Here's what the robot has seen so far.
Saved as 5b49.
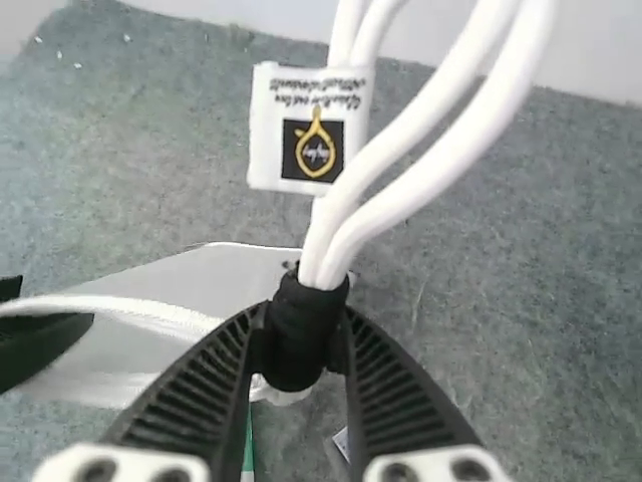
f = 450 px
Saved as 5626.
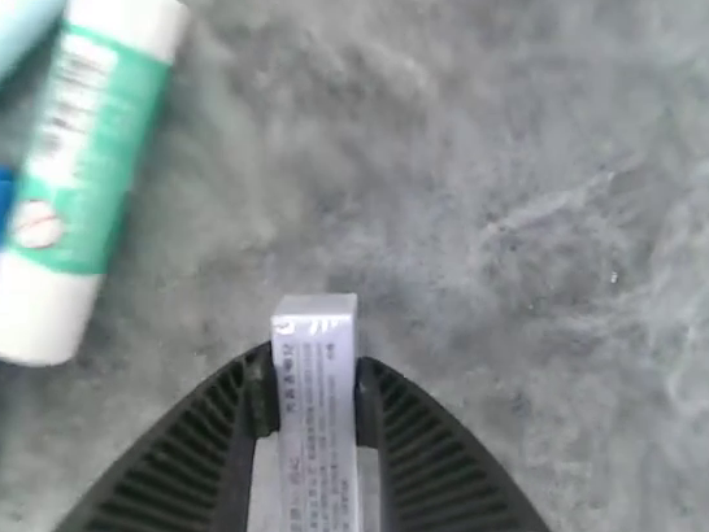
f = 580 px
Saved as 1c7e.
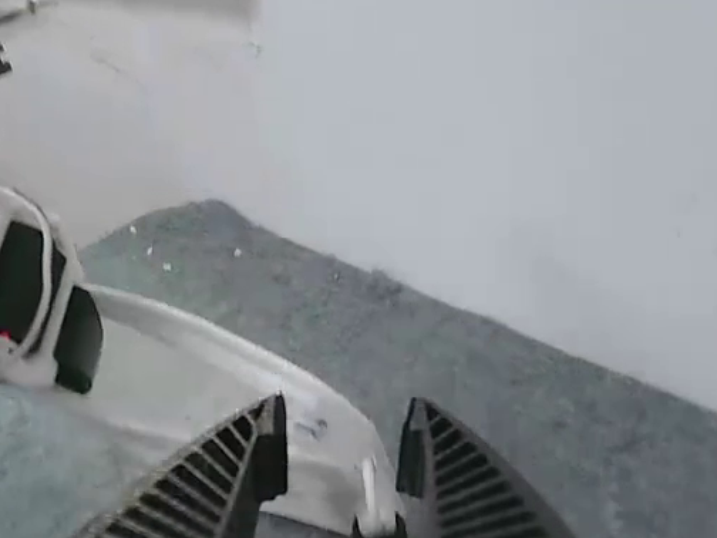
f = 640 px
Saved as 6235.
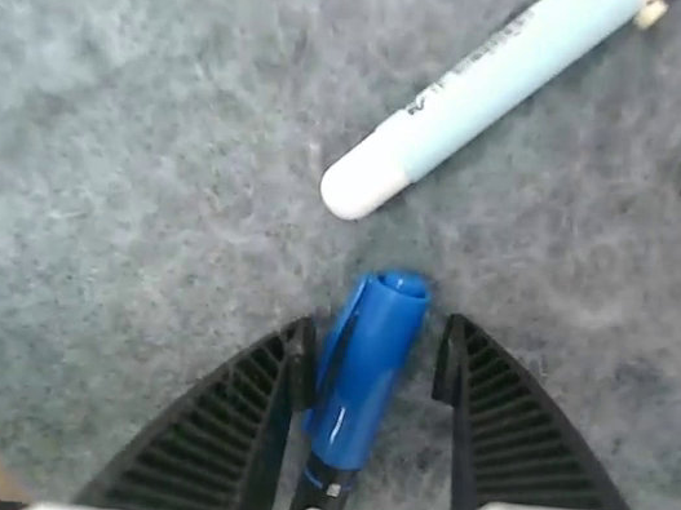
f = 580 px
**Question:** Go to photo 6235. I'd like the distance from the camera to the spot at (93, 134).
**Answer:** Its depth is about 12.6cm.

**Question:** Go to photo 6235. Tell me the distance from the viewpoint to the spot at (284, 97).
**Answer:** Maybe 12.3cm.

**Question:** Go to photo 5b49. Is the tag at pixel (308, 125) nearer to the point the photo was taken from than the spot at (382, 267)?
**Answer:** yes

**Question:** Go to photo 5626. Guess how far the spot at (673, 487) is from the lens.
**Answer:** 15.9cm, roughly.

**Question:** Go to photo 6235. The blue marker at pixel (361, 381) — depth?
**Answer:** Its depth is about 12.9cm.

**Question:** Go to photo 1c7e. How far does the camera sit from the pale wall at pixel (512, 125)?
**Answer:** I'd estimate 43.3cm.

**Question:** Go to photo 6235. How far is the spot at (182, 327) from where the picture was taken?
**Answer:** I'd estimate 13.5cm.

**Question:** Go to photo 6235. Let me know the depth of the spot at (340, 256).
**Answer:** Close to 13.0cm.

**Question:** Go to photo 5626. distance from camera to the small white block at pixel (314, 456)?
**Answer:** It's 12.5cm away.

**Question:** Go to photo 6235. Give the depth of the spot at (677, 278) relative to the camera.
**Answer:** It's roughly 12.7cm from the lens.

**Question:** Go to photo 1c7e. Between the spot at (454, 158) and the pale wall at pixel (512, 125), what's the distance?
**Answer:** ~5.6cm

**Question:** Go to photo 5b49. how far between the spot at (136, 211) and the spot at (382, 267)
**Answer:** I'd say 25.8cm.

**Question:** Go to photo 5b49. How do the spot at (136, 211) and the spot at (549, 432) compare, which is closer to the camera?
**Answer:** Should be the spot at (549, 432).

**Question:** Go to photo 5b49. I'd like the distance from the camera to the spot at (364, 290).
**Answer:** Estimated at 36.5cm.

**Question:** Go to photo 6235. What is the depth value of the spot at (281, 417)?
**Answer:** The camera is 11.3cm from the spot at (281, 417).

